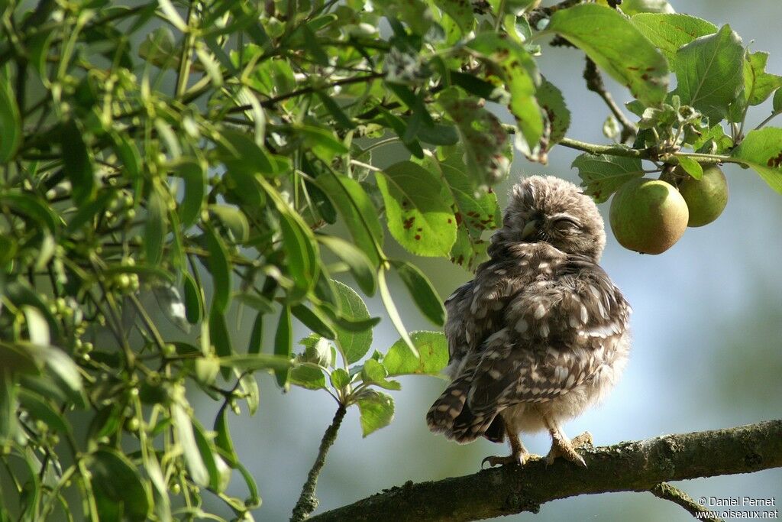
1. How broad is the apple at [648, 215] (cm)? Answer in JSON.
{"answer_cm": 4.9}
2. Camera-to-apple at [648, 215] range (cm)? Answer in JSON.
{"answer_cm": 88.8}
